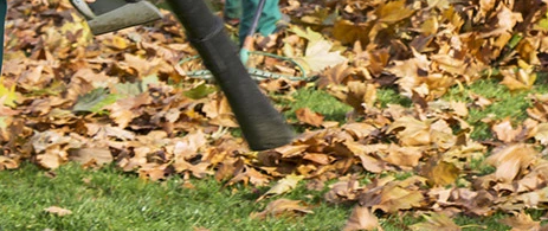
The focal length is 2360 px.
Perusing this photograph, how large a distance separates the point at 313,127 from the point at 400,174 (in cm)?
154

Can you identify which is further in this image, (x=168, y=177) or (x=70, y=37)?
(x=70, y=37)

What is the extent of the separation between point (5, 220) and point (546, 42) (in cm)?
532

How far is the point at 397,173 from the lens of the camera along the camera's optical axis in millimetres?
9936

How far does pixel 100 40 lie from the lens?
581 inches

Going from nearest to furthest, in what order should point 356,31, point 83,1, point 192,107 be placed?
point 83,1
point 192,107
point 356,31

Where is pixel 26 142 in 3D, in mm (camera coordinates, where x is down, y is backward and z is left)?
(125, -10848, 1134)

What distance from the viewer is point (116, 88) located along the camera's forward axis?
40.8ft

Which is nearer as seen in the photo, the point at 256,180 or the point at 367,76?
the point at 256,180

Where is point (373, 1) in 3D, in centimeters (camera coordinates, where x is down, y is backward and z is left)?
(-72, -1499, -63)

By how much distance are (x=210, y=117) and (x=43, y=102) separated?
3.25 ft

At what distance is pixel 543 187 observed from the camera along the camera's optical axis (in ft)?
30.6

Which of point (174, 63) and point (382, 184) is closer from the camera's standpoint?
point (382, 184)

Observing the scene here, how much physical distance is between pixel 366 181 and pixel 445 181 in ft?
1.28

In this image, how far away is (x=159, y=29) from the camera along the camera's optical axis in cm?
1531

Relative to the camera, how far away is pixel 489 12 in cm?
1347

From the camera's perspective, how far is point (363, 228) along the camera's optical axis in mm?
8434

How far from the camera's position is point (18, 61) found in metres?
13.6

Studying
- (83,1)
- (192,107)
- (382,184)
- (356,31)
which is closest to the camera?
(83,1)

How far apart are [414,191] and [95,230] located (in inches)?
63.8

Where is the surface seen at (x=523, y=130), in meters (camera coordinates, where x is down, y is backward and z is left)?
(0.07, -10.82, -1.15)

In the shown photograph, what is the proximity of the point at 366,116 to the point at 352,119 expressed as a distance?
0.07 m

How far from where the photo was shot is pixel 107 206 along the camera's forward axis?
8.85 m
